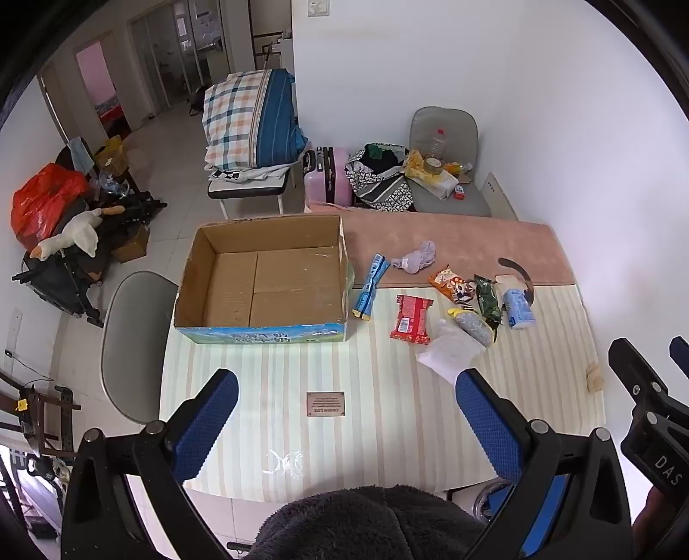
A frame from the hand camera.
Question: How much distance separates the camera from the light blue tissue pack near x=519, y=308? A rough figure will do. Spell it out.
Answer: twenty-two inches

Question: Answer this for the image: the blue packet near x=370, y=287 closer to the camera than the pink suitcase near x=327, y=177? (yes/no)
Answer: yes

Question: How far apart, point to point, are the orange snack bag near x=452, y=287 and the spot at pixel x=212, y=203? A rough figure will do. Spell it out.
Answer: seventy-one inches

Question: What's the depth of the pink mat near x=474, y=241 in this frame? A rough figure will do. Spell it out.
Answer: twenty-seven inches

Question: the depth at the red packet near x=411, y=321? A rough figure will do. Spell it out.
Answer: twenty-one inches

